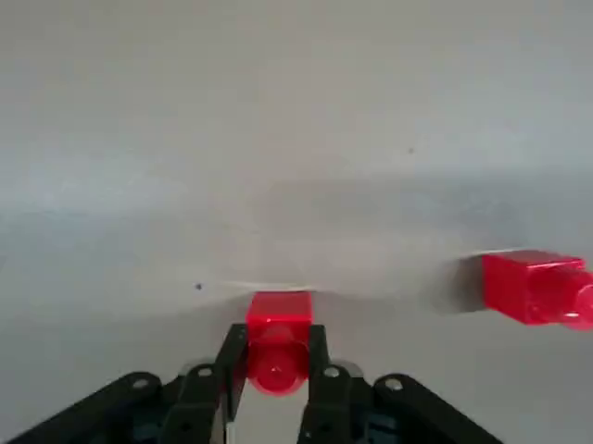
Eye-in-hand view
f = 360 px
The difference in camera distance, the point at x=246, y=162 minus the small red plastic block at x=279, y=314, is 4.5 centimeters.
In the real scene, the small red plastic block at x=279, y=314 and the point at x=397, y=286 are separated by 8.3 centimeters, point to point.
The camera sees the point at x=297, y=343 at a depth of 14.0 centimeters.
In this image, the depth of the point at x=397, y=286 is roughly 20.4 centimeters.
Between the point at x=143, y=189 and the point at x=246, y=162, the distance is 5.8 centimeters.
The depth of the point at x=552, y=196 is 20.9 centimeters.
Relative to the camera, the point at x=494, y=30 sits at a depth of 20.4 centimeters.
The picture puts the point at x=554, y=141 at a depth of 20.8 centimeters.
